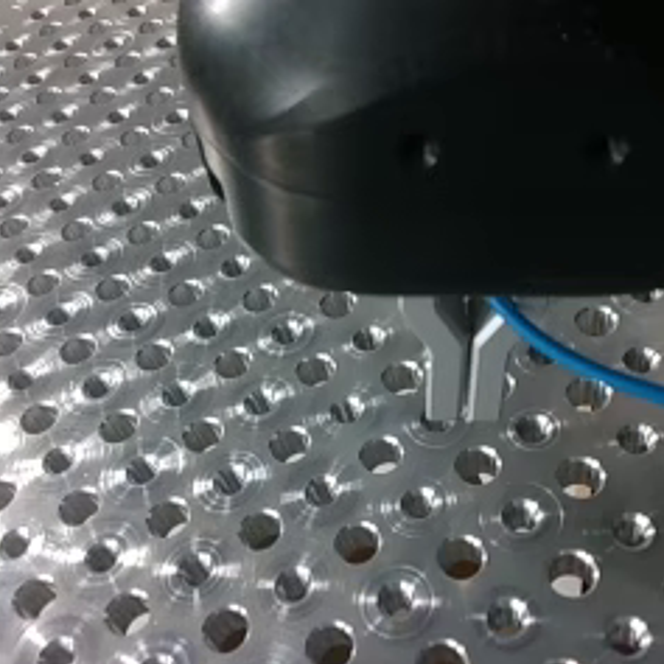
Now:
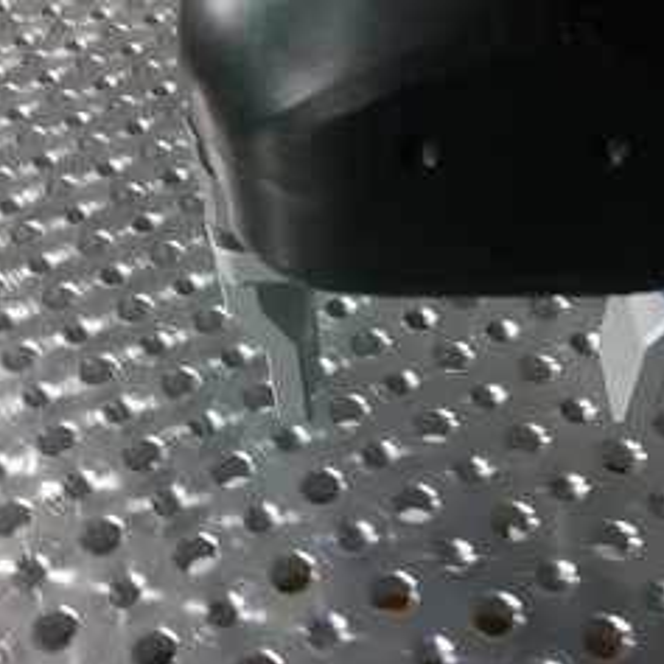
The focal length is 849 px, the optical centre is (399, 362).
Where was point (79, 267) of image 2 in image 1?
[198, 261]
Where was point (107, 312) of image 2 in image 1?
[231, 303]
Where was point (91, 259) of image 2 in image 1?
[208, 252]
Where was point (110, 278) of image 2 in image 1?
[229, 270]
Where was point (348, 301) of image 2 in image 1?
hidden
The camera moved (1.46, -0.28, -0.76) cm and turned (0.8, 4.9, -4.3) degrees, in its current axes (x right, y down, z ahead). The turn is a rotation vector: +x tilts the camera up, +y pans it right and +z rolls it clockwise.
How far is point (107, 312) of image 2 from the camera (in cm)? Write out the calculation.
Same point in image 1: (231, 303)
Lens distortion: small
Without the rotation = (231, 303) rotated by (-0.8, -4.9, 4.3) degrees = (159, 298)
Disparity in x = 159 - 107 = 52 px
Pixels from centre = 159 - 399 = -240 px
Depth = (focal length * move right - pixels from centre * move ahead) / disparity = (849 * 1.46 - (-240) * (-0.76)) / 52 = (1239.54 - 182.4) / 52 = 1057.14 / 52 = 20.3 cm
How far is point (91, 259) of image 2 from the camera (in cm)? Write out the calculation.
Same point in image 1: (208, 252)
Lens distortion: small
Without the rotation = (208, 252) rotated by (-0.8, -4.9, 4.3) degrees = (139, 245)
Disparity in x = 139 - 91 = 48 px
Pixels from centre = 139 - 399 = -260 px
Depth = (focal length * move right - pixels from centre * move ahead) / disparity = (849 * 1.46 - (-260) * (-0.76)) / 48 = (1239.54 - 197.6) / 48 = 1041.94 / 48 = 21.7 cm
